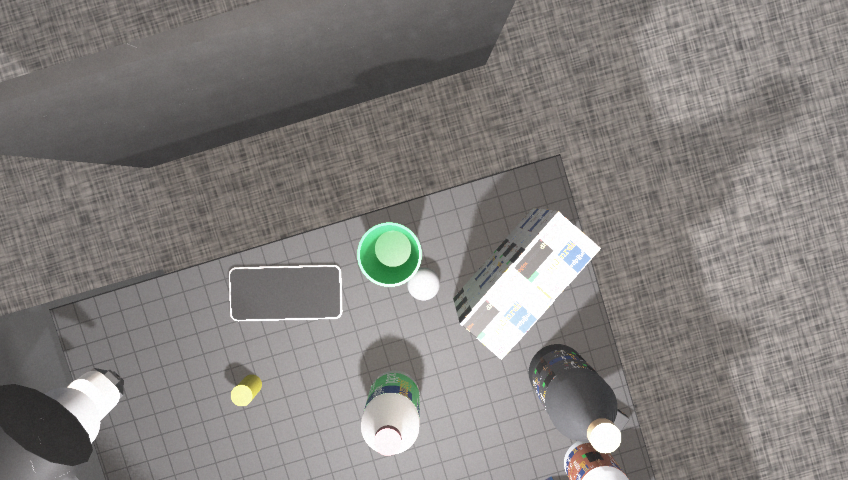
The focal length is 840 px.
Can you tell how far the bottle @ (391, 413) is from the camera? about 94.6 centimetres
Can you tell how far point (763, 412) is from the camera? about 176.1 centimetres
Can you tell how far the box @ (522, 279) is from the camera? about 89.1 centimetres
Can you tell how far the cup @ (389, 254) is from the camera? about 110.3 centimetres
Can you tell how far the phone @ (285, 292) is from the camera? about 110.2 centimetres
